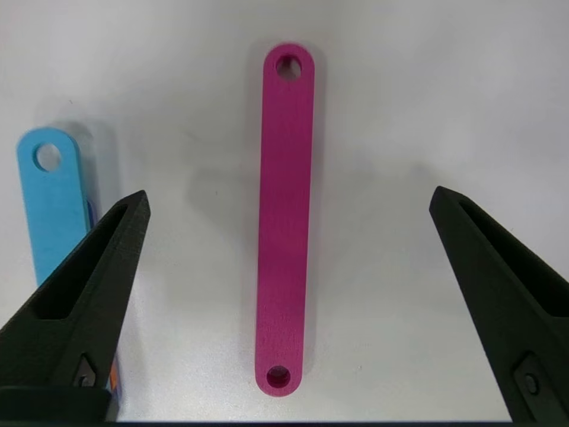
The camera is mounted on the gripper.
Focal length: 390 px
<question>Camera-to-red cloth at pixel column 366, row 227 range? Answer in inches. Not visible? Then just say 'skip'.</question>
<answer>skip</answer>
<question>Estimate the distance that separates the spot at pixel column 203, row 230 and the pink strip at pixel column 284, row 219. Answer in inches. Not visible? Then just say 'skip'.</question>
<answer>1.2 inches</answer>
<question>Can you estimate how far the spot at pixel column 134, row 146 is from the spot at pixel column 200, row 252? Answer in inches.</question>
<answer>1.8 inches</answer>
<question>distance from camera to the spot at pixel column 226, row 199? Answer in inches.</question>
<answer>5.6 inches</answer>
